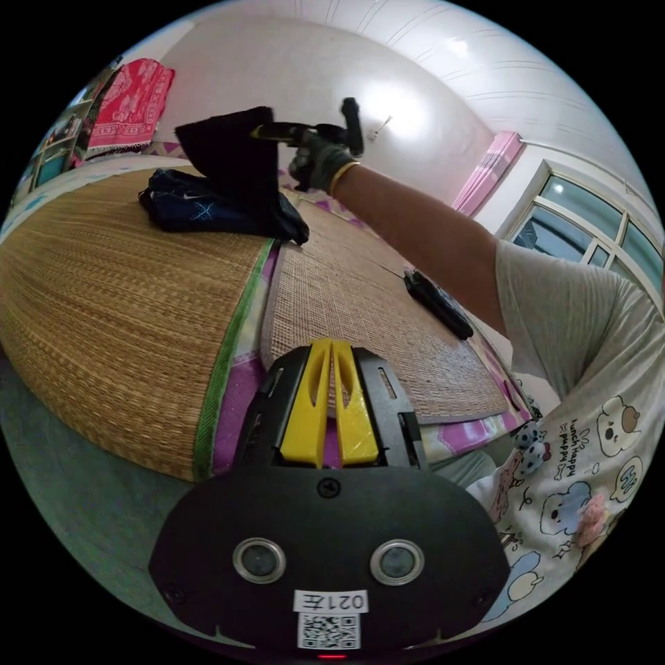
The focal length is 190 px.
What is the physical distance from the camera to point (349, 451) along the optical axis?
0.205 feet

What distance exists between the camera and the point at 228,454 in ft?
0.496

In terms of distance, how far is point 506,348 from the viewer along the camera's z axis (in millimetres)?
1141

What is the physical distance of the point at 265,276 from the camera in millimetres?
371

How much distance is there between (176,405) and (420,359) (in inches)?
18.77

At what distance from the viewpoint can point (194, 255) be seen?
0.272 m

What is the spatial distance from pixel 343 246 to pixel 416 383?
2.284 ft

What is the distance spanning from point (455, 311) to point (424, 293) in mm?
172

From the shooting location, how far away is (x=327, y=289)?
1.471 ft

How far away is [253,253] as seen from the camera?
37.5 cm

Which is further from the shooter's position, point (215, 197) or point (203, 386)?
point (215, 197)

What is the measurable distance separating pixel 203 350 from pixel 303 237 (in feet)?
1.509

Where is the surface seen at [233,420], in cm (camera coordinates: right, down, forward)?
(-10.6, 8.5, 17.5)

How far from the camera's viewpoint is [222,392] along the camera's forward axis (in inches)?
6.36

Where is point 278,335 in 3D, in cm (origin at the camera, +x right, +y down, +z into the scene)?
(-8.0, -0.4, 26.5)

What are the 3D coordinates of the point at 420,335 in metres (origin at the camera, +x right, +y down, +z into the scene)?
(0.254, -0.008, 0.563)

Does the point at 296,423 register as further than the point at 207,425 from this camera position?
No

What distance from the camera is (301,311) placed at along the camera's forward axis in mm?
337

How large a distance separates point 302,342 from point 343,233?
1025mm

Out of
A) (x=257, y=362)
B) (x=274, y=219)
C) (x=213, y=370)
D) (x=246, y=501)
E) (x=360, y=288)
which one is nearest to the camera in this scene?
(x=246, y=501)

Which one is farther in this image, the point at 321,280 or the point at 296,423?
the point at 321,280

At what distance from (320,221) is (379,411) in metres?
1.202

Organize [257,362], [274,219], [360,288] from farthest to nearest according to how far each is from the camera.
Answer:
1. [360,288]
2. [274,219]
3. [257,362]
